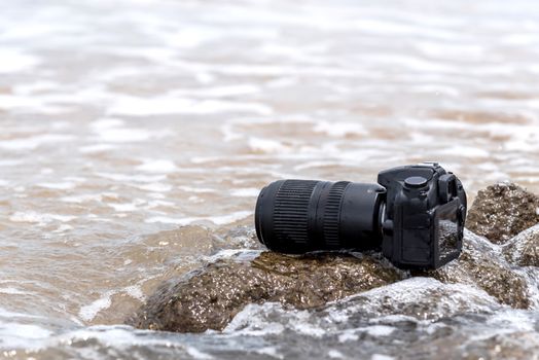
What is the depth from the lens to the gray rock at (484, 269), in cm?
317.2
